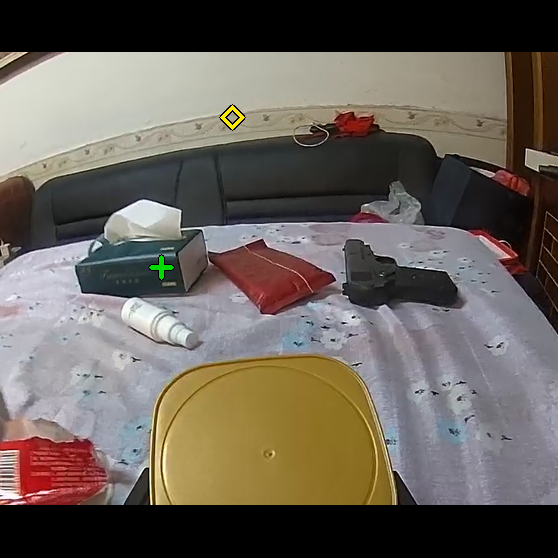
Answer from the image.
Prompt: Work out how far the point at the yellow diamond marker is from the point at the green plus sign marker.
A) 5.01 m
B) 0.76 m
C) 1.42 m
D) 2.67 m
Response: C)

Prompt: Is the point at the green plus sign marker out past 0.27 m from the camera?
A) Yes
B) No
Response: A)

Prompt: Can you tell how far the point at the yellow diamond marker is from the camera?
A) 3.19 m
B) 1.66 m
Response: B)

